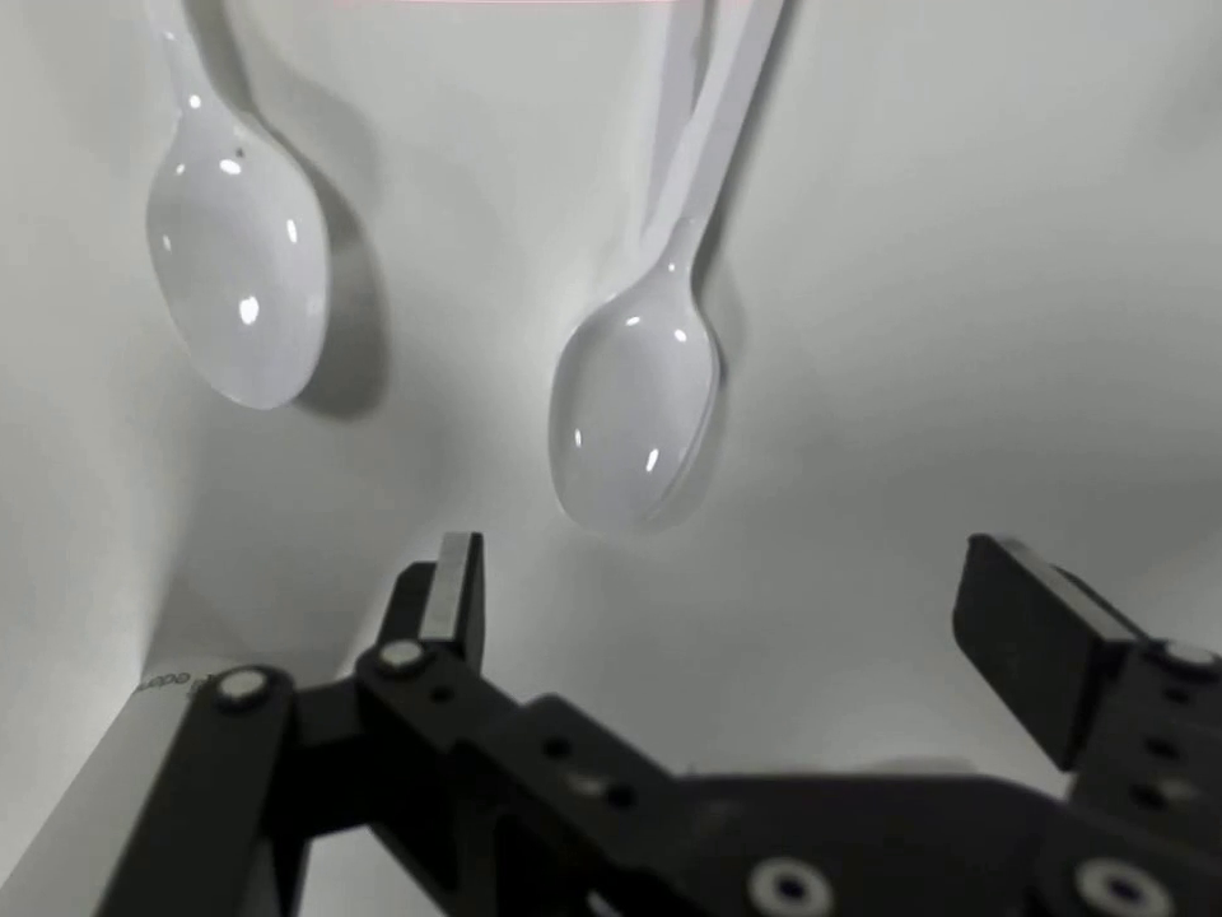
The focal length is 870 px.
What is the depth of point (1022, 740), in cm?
27.0
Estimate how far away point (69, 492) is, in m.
0.227
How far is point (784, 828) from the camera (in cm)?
7.8
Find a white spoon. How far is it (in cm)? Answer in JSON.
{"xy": [232, 214], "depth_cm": 17.4}
